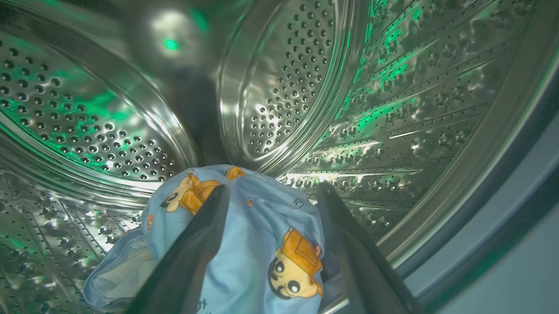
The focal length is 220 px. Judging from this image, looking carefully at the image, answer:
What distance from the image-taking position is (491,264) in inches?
4.25

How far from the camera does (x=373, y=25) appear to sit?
0.889 ft

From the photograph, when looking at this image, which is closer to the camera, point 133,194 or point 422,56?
point 422,56

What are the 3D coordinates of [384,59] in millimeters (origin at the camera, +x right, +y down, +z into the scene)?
(133, -124, 274)

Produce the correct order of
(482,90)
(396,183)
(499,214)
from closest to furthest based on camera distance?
(499,214)
(482,90)
(396,183)

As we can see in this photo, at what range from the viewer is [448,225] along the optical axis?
4.93 inches

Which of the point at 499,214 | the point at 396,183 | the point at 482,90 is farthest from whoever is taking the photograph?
the point at 396,183

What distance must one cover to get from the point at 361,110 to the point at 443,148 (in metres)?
0.119

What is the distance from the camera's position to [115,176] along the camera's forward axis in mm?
304

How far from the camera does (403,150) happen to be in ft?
0.853

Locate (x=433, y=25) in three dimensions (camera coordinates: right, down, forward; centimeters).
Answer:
(15.8, -13.4, 21.6)

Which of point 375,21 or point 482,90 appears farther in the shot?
point 375,21

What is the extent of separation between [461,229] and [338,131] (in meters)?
0.238

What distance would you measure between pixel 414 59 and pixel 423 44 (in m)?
0.017

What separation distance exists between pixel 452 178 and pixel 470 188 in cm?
1.3

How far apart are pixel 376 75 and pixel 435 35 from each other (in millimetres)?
80

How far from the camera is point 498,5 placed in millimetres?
168

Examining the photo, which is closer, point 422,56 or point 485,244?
point 485,244

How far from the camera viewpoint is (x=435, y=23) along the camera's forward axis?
0.214m

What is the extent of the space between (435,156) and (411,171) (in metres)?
0.029

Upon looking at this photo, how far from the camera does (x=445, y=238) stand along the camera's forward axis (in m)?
0.125

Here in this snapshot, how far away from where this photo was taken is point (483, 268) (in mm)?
110

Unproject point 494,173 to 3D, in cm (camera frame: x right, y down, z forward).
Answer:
(10.9, 0.9, 10.9)
